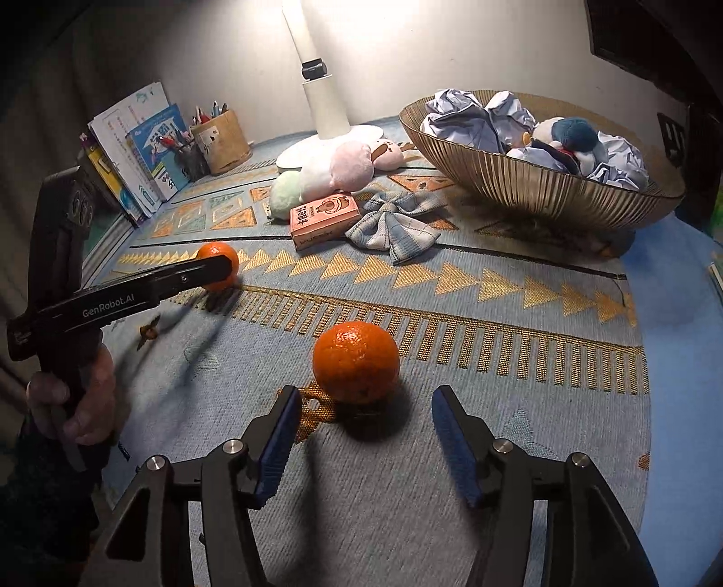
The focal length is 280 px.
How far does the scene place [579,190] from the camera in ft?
0.32

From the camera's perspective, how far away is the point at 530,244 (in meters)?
0.17

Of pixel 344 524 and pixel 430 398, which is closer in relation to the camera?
pixel 344 524

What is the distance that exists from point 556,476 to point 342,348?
9.1 centimetres

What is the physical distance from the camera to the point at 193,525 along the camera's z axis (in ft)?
0.34

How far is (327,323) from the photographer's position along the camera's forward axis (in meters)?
0.17

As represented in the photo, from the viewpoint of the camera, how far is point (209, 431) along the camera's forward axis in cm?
14.0

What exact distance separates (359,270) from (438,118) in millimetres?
128

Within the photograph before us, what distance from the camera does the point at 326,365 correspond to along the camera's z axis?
0.11 m

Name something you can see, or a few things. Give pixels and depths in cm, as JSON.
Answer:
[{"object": "round orange tangerine", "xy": [357, 363], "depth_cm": 10.8}, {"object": "blue patterned mat", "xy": [392, 489], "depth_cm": 10.6}]

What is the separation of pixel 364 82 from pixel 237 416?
467 millimetres

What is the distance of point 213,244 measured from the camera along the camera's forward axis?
18.5 cm

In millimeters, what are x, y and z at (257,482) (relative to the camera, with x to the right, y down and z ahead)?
(-30, 45, 63)

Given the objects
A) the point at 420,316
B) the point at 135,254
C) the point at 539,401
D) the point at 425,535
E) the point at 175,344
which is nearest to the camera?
the point at 425,535

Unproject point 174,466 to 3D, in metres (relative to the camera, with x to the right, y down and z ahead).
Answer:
(-0.061, 0.046, 0.064)

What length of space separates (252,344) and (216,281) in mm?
54

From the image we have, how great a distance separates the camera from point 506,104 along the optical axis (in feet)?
0.52
